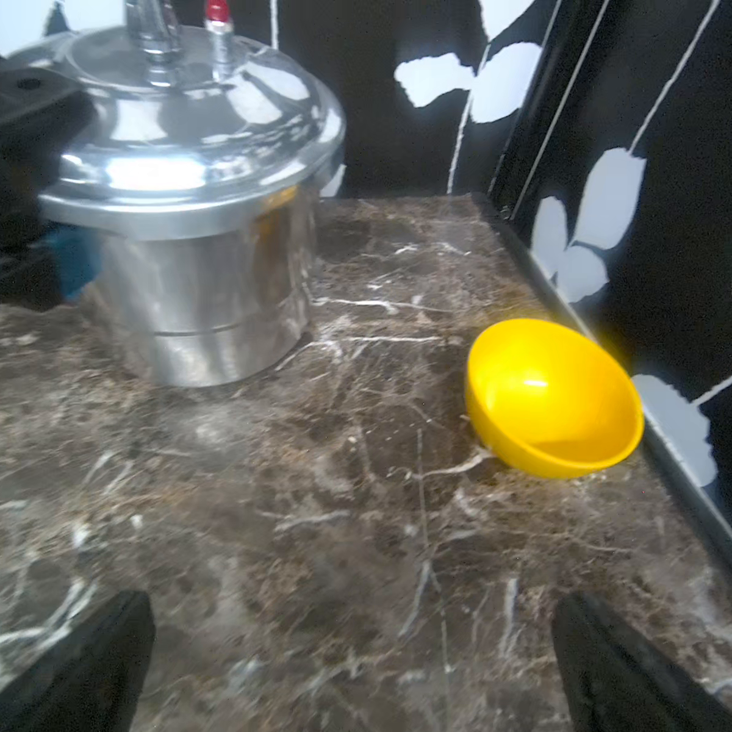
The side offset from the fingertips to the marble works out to 0.4 cm to the right.
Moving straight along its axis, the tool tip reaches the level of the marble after 10.9 cm.
